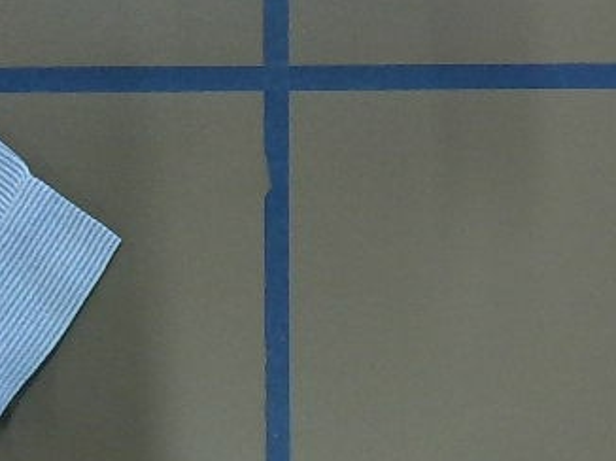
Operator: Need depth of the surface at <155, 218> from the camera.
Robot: 347 mm
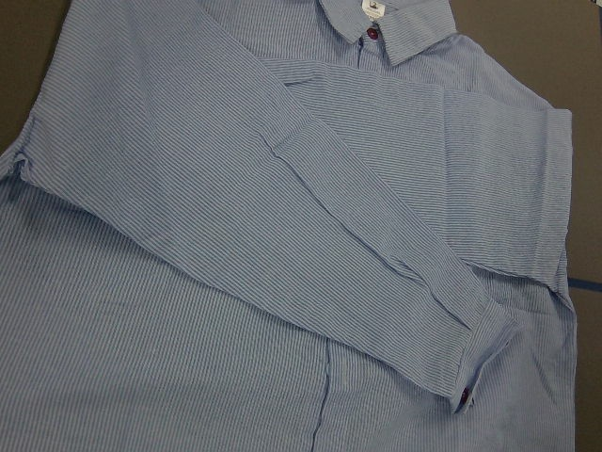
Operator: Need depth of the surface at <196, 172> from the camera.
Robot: 345 mm
